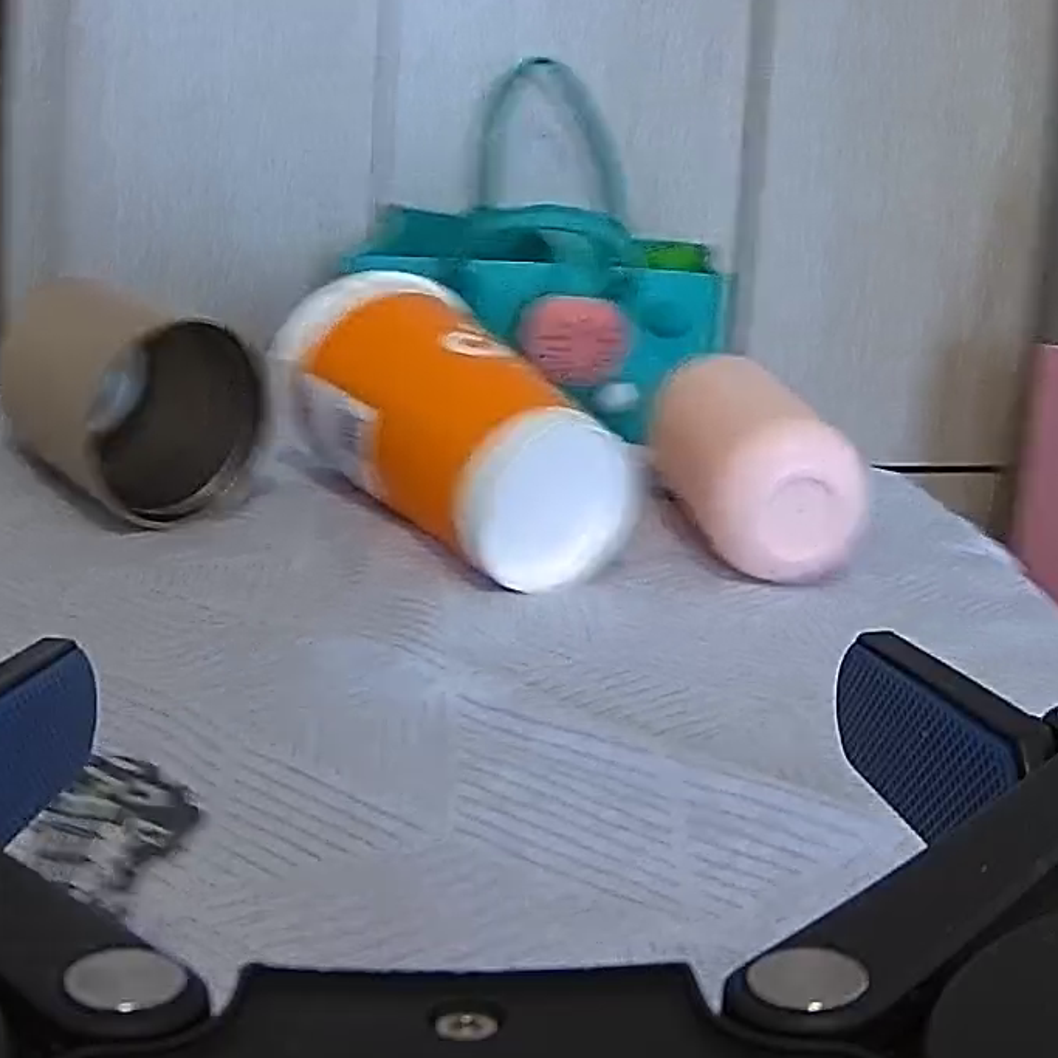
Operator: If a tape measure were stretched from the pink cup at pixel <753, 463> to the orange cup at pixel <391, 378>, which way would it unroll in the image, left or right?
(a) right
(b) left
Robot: b
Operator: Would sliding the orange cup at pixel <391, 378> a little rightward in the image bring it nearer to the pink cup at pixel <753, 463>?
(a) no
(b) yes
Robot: b
